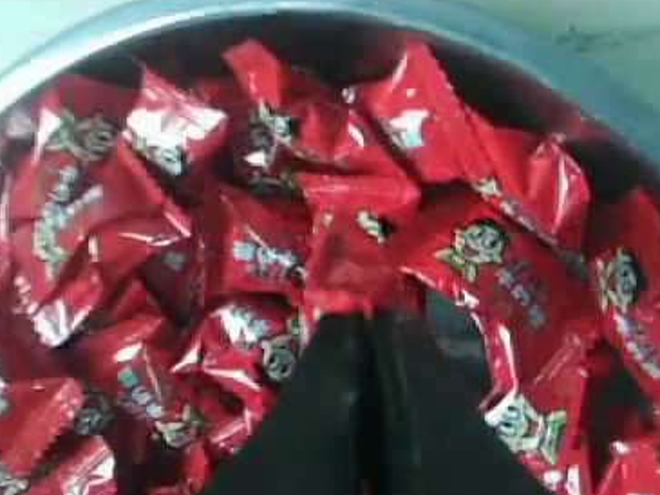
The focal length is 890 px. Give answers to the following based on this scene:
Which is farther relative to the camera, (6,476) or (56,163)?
(6,476)

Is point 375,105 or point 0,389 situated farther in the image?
point 0,389

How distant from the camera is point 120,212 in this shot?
7.64 inches

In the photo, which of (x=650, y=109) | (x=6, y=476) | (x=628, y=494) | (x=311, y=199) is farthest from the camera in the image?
(x=6, y=476)

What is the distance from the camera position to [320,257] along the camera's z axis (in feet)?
0.644

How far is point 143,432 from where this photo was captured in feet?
0.741

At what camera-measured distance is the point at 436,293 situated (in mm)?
208

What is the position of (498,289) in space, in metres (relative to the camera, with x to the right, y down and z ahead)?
(0.035, 0.009, 0.185)

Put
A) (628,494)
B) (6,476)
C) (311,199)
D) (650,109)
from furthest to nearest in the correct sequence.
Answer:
(6,476)
(311,199)
(628,494)
(650,109)

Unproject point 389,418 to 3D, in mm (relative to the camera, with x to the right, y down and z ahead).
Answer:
(6, 17, 92)

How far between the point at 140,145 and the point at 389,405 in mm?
122

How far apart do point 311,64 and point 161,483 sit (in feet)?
0.347

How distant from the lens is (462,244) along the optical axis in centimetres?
19.0

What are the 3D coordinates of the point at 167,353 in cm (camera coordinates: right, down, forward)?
(-3.7, 2.4, 21.2)

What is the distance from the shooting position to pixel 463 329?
207 mm

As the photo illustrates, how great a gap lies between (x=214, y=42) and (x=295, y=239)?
0.155 ft

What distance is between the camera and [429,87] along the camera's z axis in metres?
0.176

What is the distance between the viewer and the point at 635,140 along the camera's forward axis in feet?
0.510

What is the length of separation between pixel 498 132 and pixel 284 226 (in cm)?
5.4

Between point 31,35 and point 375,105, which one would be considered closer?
point 375,105

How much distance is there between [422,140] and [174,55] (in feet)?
0.191

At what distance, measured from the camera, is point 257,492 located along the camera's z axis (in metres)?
0.078

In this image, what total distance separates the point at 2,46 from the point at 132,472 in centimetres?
11.9
